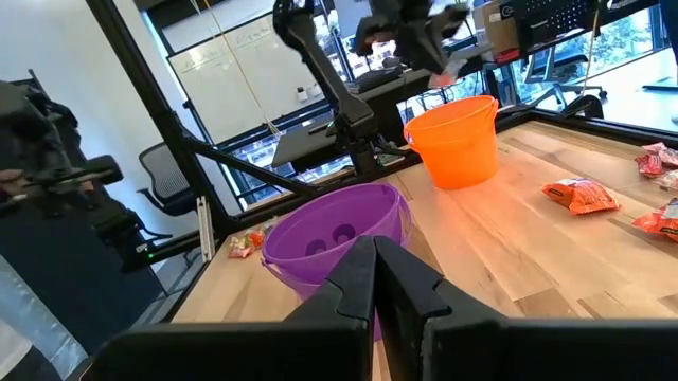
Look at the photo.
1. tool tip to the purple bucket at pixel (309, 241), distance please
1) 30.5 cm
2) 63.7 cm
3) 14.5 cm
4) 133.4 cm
1
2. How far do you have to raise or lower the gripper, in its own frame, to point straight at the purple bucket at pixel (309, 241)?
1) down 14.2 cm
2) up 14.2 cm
1
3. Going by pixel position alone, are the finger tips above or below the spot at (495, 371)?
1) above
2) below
1
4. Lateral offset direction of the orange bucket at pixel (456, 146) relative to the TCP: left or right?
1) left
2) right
2
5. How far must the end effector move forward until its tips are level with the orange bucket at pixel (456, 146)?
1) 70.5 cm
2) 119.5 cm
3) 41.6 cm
3
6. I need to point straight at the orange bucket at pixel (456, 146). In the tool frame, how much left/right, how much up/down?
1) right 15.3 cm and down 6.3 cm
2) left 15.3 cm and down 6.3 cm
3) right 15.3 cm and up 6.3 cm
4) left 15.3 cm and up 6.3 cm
1
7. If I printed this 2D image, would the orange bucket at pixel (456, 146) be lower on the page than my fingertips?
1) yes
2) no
2
